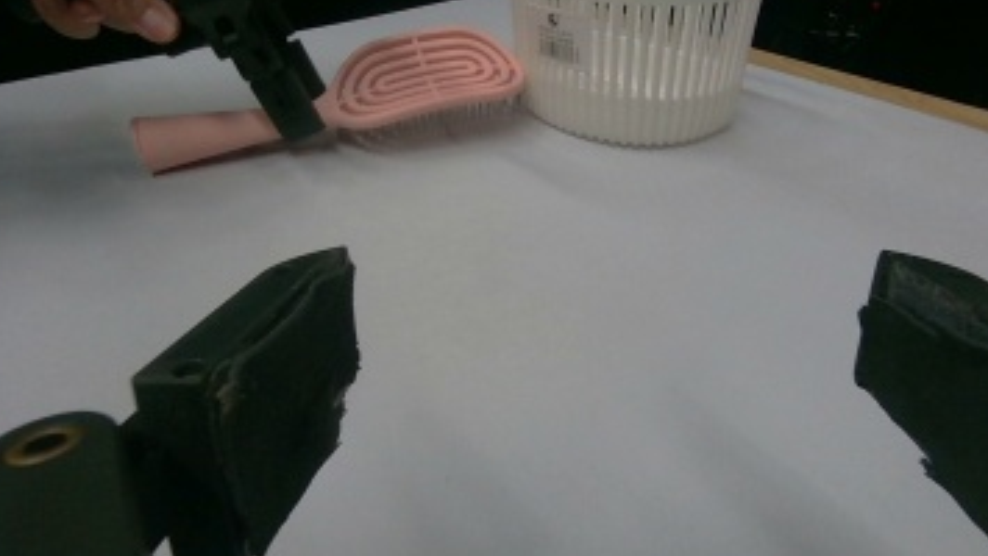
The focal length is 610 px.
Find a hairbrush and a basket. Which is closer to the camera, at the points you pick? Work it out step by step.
Hairbrush: pixel (421, 79), depth: about 36.1 cm
Basket: pixel (638, 40), depth: about 31.8 cm
Compare the depths: 31.8 < 36.1
Answer: basket
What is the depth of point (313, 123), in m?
0.34
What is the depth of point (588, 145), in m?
0.36
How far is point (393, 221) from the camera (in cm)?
29.8
